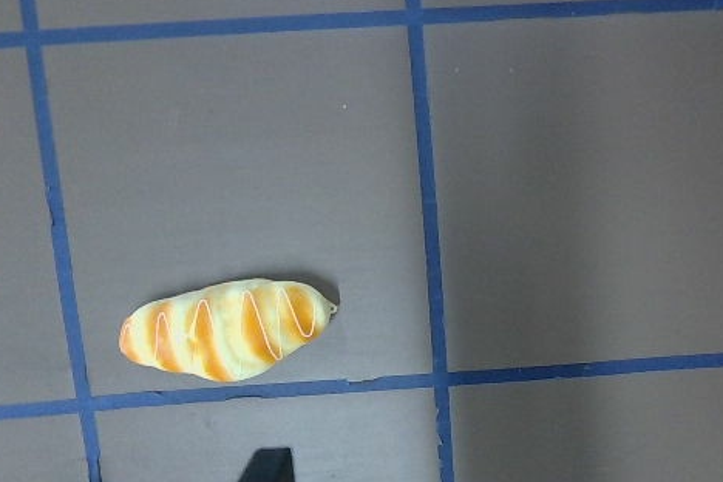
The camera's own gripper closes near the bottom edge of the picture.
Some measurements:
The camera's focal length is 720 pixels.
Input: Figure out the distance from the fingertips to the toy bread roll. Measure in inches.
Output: That's about 12.8 inches.
